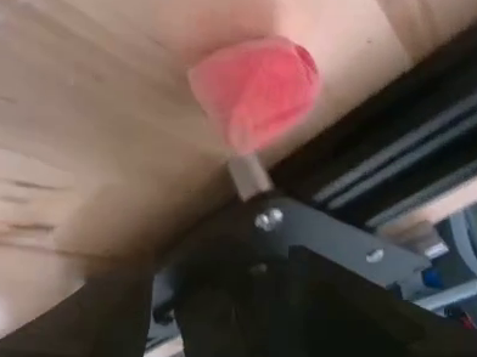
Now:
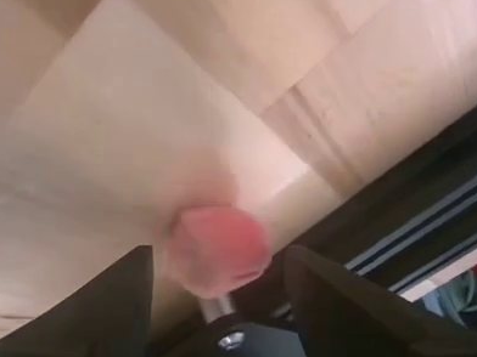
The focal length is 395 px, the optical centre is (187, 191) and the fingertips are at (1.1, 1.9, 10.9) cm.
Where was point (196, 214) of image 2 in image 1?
[227, 50]
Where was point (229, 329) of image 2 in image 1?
[266, 204]
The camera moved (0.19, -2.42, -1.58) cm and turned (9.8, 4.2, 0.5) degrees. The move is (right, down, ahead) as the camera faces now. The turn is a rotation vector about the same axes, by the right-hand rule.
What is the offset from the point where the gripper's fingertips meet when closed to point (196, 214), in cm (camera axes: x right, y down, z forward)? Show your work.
In image 1: (227, 50)
Lens distortion: small
Corrected for the turn = (227, 50) rotated by (-9.8, -4.2, -0.5) degrees = (196, 123)
Shift in y = 123 - 214 = -91 px
Pixels from centre = 123 - 191 = -68 px
Depth = (focal length * move down - pixels from centre * move ahead) / shift = (395 * (-2.42) - (-68) * (-1.58)) / (-91) = (-955.9 - 107.44) / (-91) = -1063.34 / (-91) = 11.7 cm
Right of the camera = (x - centre x) * depth / focal length = (196 - 187) * 11.7 / 395 = 0.3 cm
Down from the camera = (y - centre y) * depth / focal length = (214 - 191) * 11.7 / 395 = 0.7 cm
From the fingertips = (right, down, depth) - fingertips = (0.3, 0.7, 11.7) - (1.1, 1.9, 10.9) = (-0.8, -1.2, 0.8) cm
Is that point where the fingertips would close? maybe
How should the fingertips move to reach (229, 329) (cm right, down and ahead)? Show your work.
In image 1: (266, 204)
Lens distortion: small
Corrected for the turn = (266, 204) rotated by (-9.8, -4.2, -0.5) degrees = (238, 272)
Shift in y = 272 - 329 = -57 px
Pixels from centre = 272 - 191 = 81 px
Depth = (focal length * move down - pixels from centre * move ahead) / shift = (395 * (-2.42) - 81 * (-1.58)) / (-57) = (-955.9 - (-127.98)) / (-57) = -827.92 / (-57) = 14.5 cm
Right of the camera = (x - centre x) * depth / focal length = (229 - 187) * 14.5 / 395 = 1.5 cm
Down from the camera = (y - centre y) * depth / focal length = (329 - 191) * 14.5 / 395 = 5.1 cm
From the fingertips = (right, down, depth) - fingertips = (1.5, 5.1, 14.5) - (1.1, 1.9, 10.9) = (0.4, 3.2, 3.6) cm
Is that point where the fingertips would close? no
